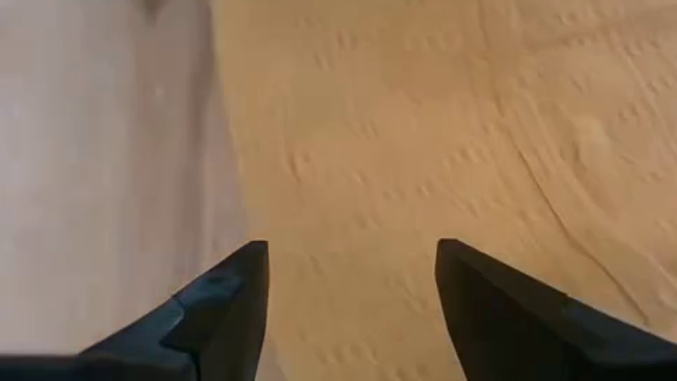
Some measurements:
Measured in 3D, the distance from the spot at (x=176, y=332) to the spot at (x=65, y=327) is 15 centimeters.
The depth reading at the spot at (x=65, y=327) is 18 centimeters.
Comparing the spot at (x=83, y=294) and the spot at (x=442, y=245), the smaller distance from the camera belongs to the spot at (x=442, y=245).
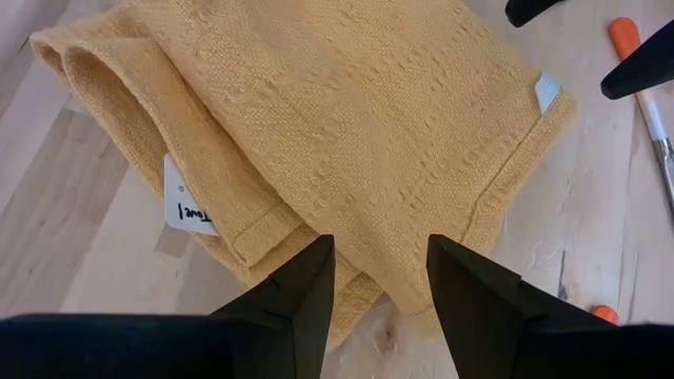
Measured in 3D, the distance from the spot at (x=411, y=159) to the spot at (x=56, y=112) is 19 centimeters.
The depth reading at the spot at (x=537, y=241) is 22 centimeters.
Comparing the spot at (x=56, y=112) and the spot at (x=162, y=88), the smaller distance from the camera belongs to the spot at (x=162, y=88).
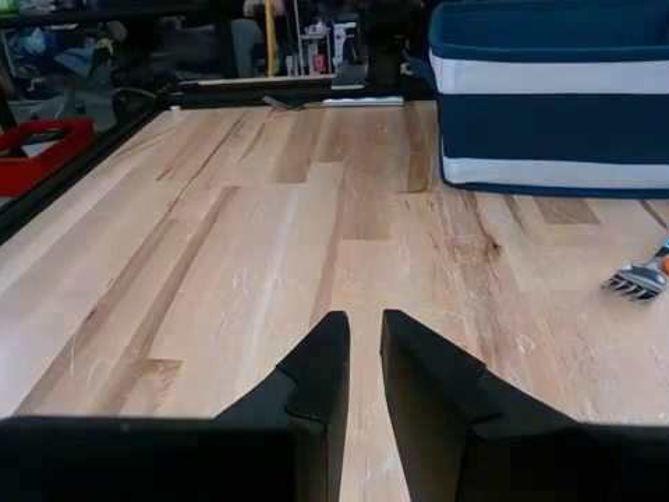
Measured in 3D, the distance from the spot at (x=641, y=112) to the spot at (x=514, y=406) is 40 centimeters.
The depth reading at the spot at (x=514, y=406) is 6 centimeters.
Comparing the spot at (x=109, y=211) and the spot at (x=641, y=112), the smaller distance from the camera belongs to the spot at (x=641, y=112).
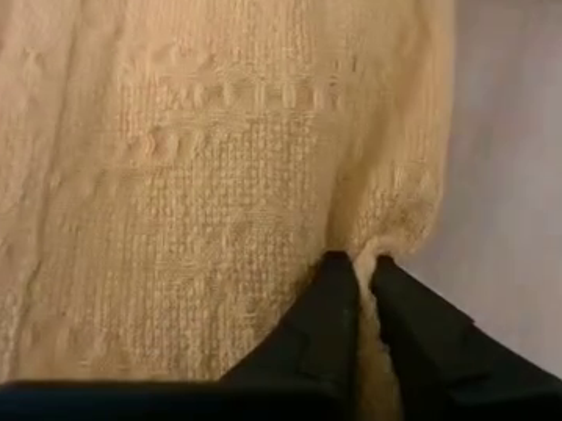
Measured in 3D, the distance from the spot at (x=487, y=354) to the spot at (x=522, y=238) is 5 centimeters.
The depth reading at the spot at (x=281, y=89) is 11 centimeters.
